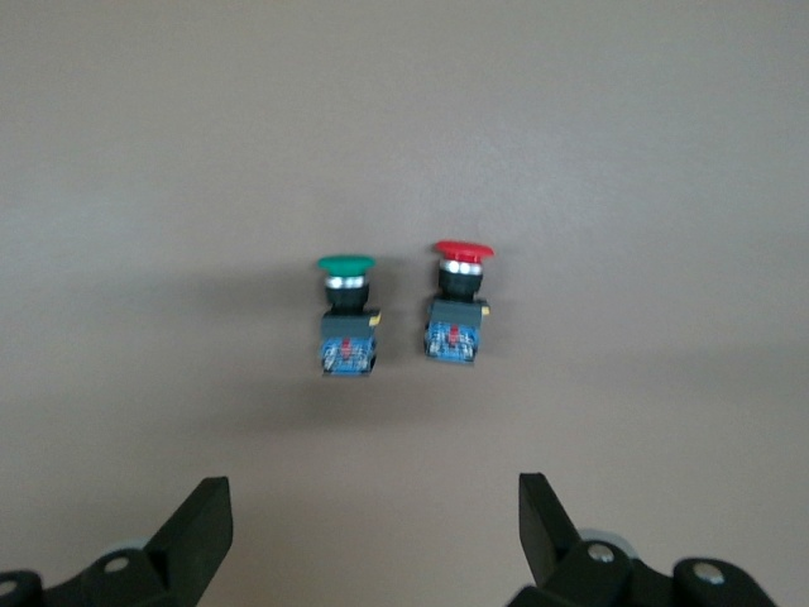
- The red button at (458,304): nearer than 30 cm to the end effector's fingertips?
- Yes.
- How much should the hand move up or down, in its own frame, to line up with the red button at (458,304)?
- The gripper's vertical error to the red button at (458,304), expressed in its own frame, is 4.2 cm up.
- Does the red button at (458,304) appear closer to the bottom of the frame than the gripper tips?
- No.
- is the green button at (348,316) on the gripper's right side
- No.
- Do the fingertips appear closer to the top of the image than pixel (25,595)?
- Yes.
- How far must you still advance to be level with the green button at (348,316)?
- About 16.6 cm, forward only.
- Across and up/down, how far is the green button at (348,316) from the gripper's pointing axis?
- It's 2.7 cm to the left and 3.3 cm up in the gripper's frame.
